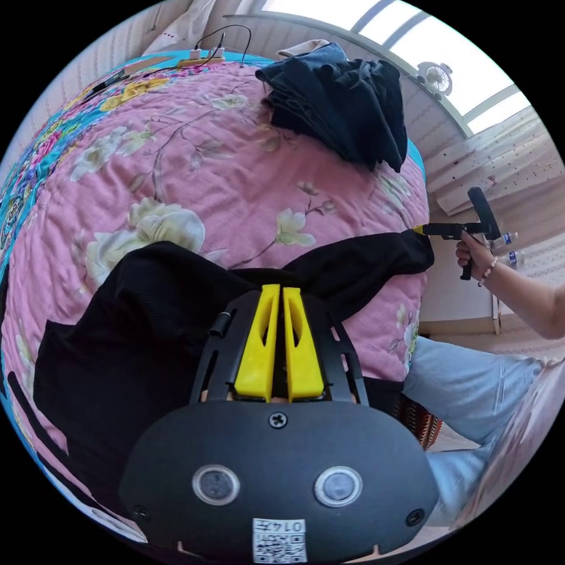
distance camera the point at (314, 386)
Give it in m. 0.061 meters
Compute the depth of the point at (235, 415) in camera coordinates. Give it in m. 0.046 meters
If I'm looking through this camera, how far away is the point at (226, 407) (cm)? 4.8 centimeters
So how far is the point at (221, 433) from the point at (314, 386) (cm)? 3.9 centimeters
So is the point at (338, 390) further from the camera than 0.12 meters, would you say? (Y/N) N
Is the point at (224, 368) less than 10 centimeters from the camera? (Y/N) Y
